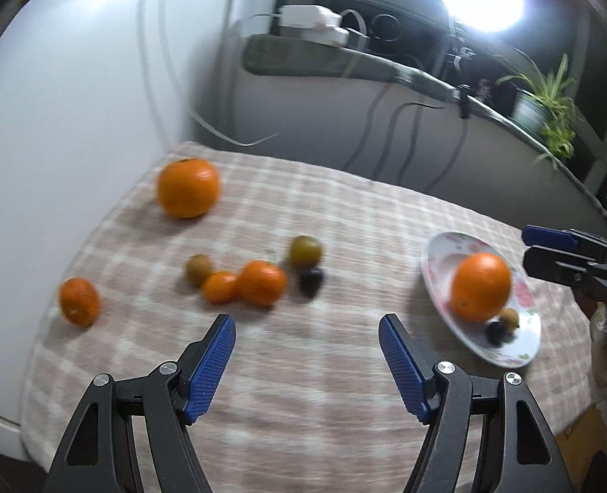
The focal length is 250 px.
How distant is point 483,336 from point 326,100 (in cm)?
45.9

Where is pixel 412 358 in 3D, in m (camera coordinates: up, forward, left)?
(-0.041, 0.079, -0.040)

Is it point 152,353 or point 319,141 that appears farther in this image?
point 319,141

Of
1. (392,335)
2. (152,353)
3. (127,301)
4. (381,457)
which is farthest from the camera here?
(127,301)

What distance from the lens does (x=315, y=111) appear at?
1.451ft

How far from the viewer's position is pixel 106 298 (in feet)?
0.54

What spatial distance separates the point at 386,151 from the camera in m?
0.48

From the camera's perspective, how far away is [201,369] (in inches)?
2.94

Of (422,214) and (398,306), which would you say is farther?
(422,214)

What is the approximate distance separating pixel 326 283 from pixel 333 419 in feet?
0.39

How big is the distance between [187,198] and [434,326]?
0.27 metres

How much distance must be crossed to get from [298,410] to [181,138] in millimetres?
429

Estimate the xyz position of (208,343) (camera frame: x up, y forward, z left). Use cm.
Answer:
(-3.8, 8.9, 3.7)

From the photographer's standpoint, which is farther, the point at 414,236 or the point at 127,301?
the point at 414,236

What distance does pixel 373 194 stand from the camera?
0.35m

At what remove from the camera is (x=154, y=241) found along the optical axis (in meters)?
0.22

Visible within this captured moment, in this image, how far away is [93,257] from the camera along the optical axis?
187mm

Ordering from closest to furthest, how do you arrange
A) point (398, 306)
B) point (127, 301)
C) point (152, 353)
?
point (152, 353)
point (127, 301)
point (398, 306)

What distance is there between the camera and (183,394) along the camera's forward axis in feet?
0.21

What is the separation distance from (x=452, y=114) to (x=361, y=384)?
509mm

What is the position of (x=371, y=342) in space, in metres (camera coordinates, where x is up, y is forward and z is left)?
(-0.077, 0.186, -0.054)

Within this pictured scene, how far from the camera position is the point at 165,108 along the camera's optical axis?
0.955 ft

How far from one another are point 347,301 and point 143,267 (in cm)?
18.7
